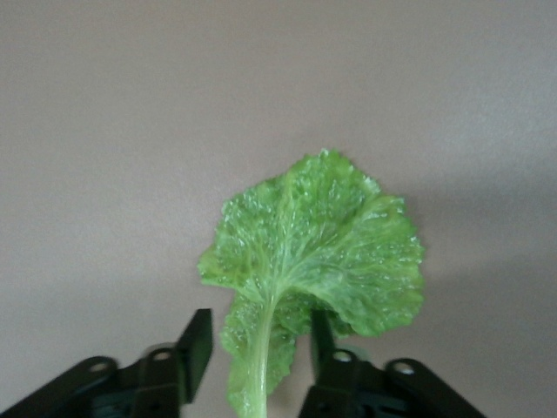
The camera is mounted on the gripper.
How much distance separates the camera from the point at (x=117, y=143)? Reply in plain English.
Answer:
0.230m, roughly.
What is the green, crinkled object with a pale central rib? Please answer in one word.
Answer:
Leaf
What's the camera depth reading for the point at (x=122, y=18)? Reply in plain English.
Answer:
About 0.229m.
Are the camera and the lettuce located at (x=318, y=252) separated by more than 0.08m? Write 1 for yes and 0 for no.
Answer:
1
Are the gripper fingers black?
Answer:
Yes, both visible gripper fingers are black.
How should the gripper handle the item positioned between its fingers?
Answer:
It should close gently around the stem to avoid crushing or tearing the item.
